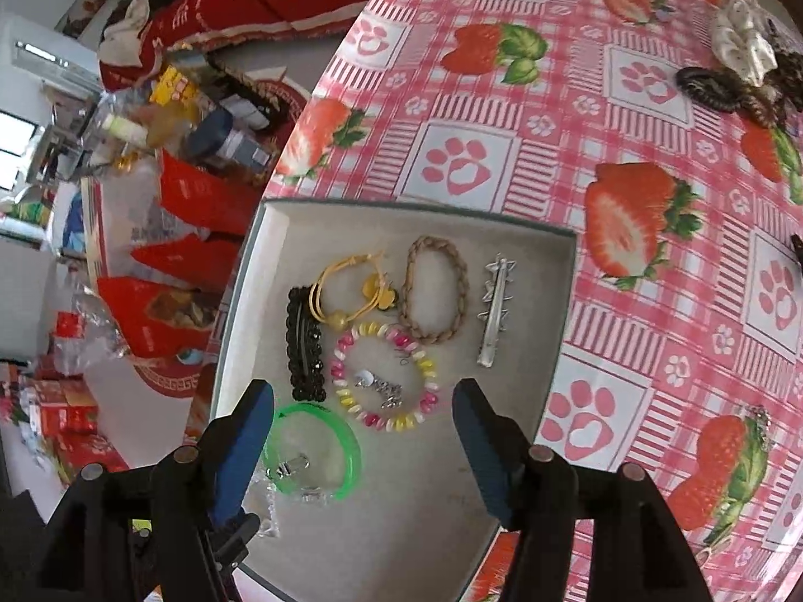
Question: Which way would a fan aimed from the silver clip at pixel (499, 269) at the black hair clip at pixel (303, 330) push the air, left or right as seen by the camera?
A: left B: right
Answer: A

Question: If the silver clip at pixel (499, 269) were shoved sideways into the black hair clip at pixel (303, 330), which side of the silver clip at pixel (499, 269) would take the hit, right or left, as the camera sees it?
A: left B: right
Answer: A

